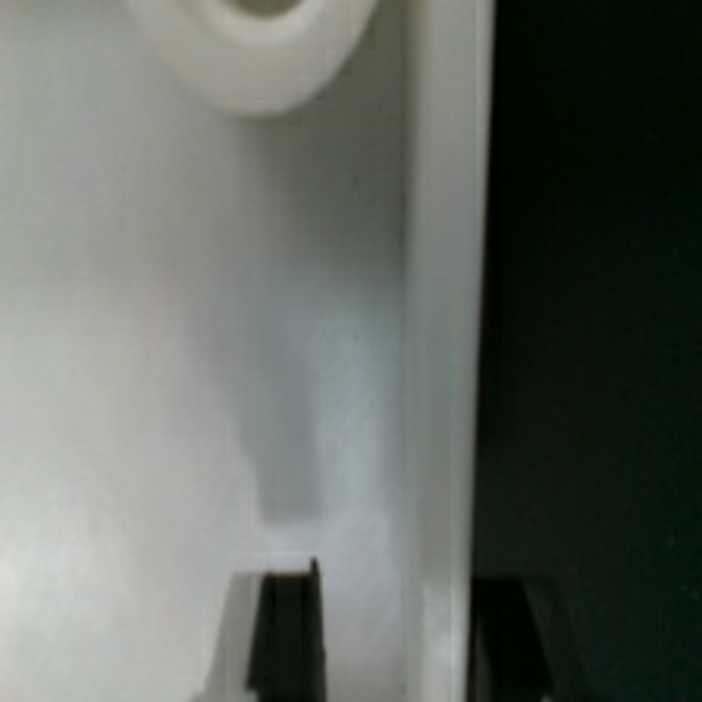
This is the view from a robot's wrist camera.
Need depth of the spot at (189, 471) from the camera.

12.7cm

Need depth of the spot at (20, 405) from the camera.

12.4cm

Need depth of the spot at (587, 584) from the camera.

13.4cm

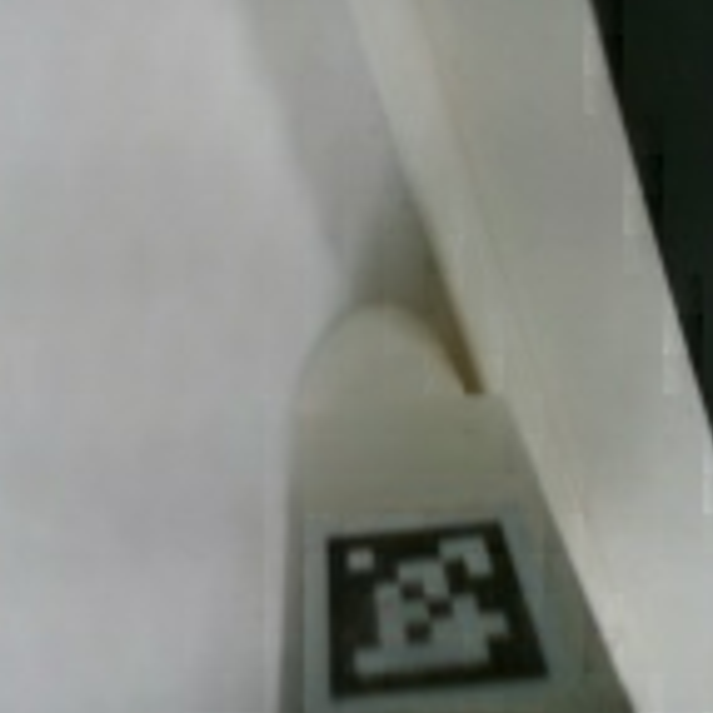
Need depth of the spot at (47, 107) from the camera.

12.9cm

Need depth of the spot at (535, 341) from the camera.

11.6cm

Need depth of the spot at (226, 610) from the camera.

14.4cm

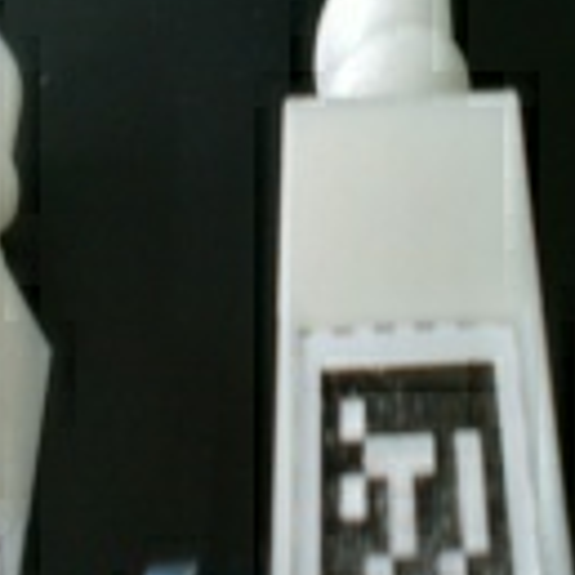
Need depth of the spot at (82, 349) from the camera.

12.7cm

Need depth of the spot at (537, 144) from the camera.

12.2cm

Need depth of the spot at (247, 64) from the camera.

14.1cm

